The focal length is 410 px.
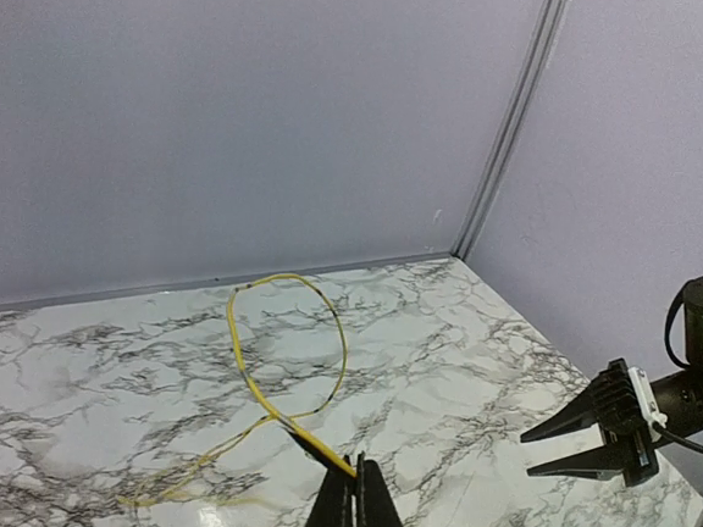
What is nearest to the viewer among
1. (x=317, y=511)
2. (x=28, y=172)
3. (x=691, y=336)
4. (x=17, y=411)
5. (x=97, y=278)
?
(x=317, y=511)

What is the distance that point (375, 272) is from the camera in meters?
0.750

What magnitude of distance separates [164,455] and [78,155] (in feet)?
1.214

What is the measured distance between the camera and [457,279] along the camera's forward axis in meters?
0.800

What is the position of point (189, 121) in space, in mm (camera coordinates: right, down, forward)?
(-208, -183, 482)

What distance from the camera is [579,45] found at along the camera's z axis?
2.027 feet

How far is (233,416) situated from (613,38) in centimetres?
83.6

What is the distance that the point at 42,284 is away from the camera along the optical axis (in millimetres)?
483

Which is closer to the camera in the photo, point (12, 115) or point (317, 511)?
point (317, 511)

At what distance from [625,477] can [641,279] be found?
46.2cm

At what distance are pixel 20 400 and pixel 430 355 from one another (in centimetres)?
55.2

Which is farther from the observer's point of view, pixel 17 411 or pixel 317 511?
pixel 17 411

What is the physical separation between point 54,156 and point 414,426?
561 mm

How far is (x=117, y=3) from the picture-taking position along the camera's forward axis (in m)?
0.352

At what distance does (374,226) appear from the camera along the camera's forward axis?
0.751m

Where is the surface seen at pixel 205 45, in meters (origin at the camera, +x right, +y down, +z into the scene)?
(-0.178, -0.266, 0.435)

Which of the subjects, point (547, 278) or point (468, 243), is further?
point (468, 243)

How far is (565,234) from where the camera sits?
0.707m

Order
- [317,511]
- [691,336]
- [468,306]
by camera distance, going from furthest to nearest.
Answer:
[468,306] > [691,336] > [317,511]

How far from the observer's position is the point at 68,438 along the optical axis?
0.338 m

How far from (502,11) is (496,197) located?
0.387m

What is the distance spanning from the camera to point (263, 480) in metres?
0.373

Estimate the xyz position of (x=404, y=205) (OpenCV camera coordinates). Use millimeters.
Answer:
(99, -108, 761)
